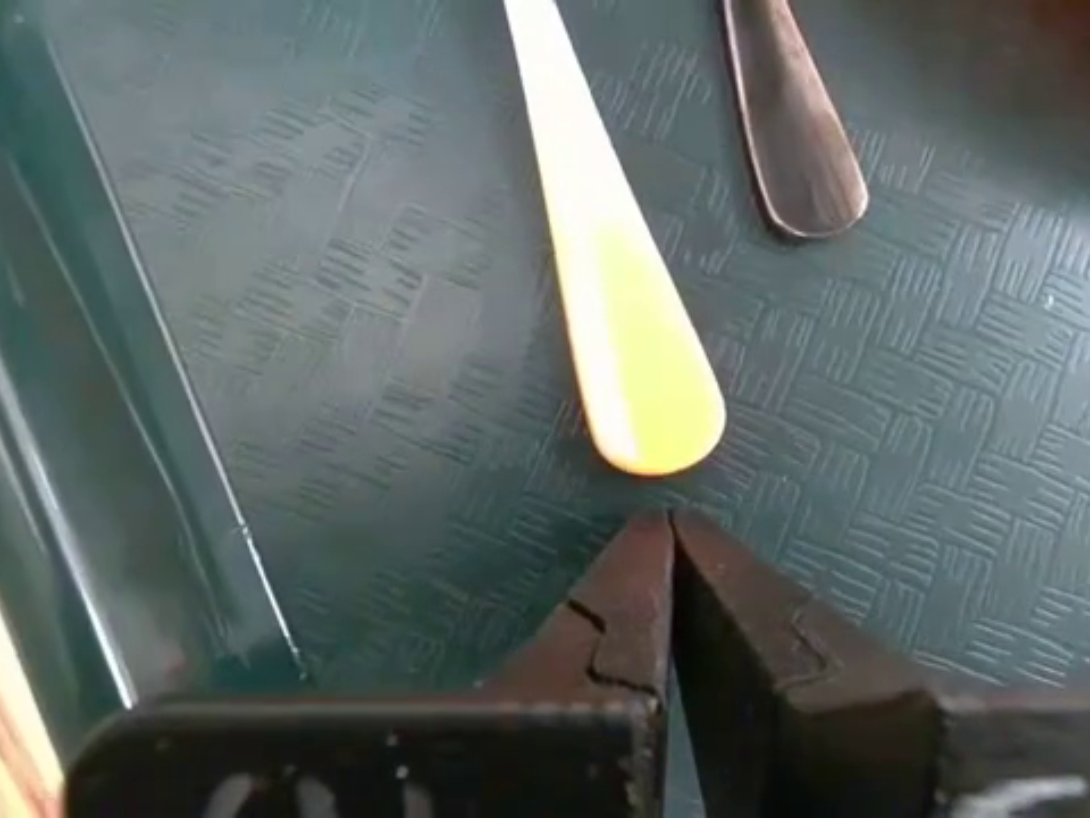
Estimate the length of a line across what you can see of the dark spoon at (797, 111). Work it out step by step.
True size ≈ 1.5 cm
Opposite edges: (743, 127), (832, 102)
Size in the image = √((832 − 743)² + (127 − 102)²) = 92 px
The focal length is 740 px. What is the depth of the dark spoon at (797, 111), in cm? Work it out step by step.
Distance from the camera = focal length × true size / size in the image = 740 × 1.5 / 92 = 12.1 cm
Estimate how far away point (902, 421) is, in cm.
11.6
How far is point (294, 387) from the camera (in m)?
0.111
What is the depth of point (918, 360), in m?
0.117
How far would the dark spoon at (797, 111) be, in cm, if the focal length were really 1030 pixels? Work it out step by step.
Distance from the camera = focal length × true size / size in the image = 1030 × 1.5 / 92 = 16.8 cm
